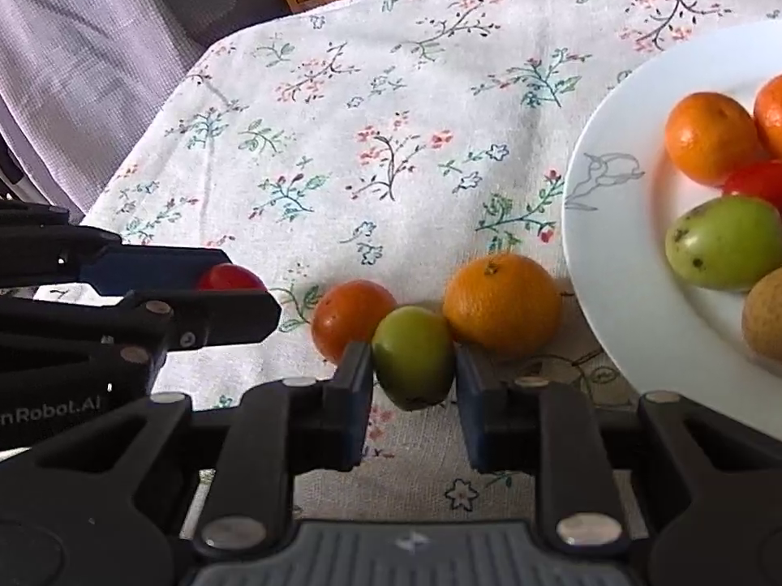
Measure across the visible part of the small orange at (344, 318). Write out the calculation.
Real span ~ 2.9 cm
Edges: (316, 347), (380, 284)
Span in pixels = sqrt((380 - 316)**2 + (347 - 284)**2) = 90 px
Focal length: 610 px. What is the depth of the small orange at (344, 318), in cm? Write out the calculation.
Distance from the camera = focal length * real span / span in pixels = 610 * 2.9 / 90 = 19.7 cm
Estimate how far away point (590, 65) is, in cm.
26.8
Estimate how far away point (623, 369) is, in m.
0.15
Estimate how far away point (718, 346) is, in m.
0.15
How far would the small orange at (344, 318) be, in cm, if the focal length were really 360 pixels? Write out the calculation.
Distance from the camera = focal length * real span / span in pixels = 360 * 2.9 / 90 = 11.6 cm
